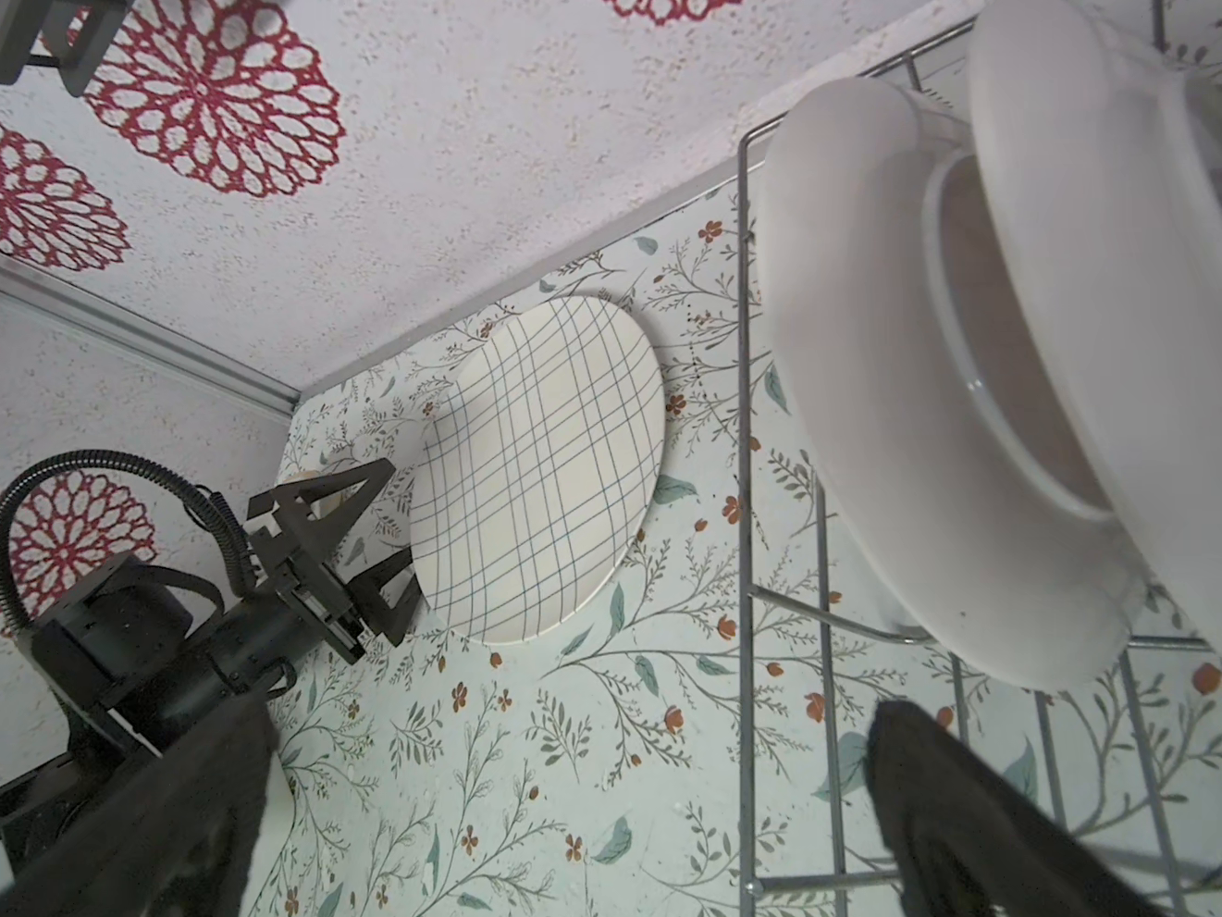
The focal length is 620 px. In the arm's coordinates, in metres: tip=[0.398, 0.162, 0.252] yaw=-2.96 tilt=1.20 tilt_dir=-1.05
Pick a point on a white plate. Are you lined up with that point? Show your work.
White plate: pixel (534, 480)
Where the gripper would land if lowered straight down: (979, 810)
Offset right in the image ≈ -0.236 m
Offset up in the image ≈ 0.204 m
Image right, in the arm's axes = (cos(yaw), sin(yaw)) = (cos(-2.96), sin(-2.96)) = (-0.984, -0.181)
Image up, in the arm's axes = (-sin(yaw), cos(yaw)) = (0.181, -0.984)
Move = offset right * image right + offset up * image up = -0.236 * (-0.984, -0.181) + 0.204 * (0.181, -0.984) = (0.269, -0.158) m
Goal = tip + move = (0.398, 0.162) + (0.269, -0.158) = (0.667, 0.004) m
Distance to move = sqrt(0.269^2 + (-0.158)^2) = 0.312 m
Lined up (within 0.02 m)? 0.312 >= 0.02, so no
